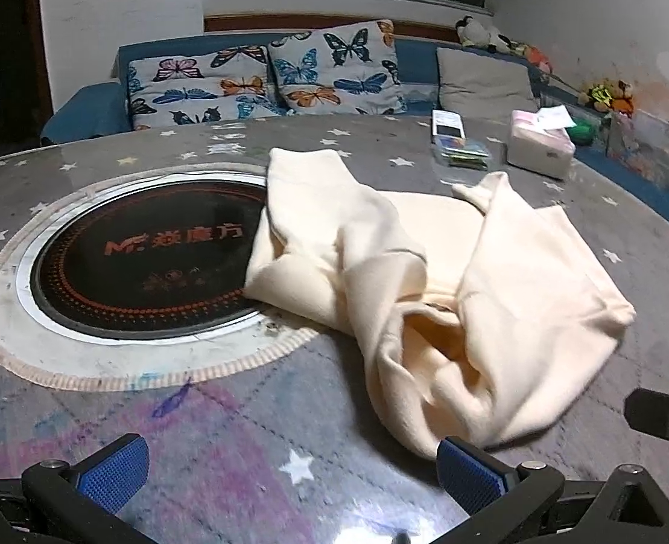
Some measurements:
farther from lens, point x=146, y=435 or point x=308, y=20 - point x=308, y=20
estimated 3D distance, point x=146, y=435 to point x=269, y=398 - 63 mm
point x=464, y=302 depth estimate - 219 mm
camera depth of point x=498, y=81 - 2197 mm
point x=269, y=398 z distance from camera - 212 mm
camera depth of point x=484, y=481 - 103 mm
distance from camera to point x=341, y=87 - 1943 mm
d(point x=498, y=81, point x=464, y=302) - 2405 mm
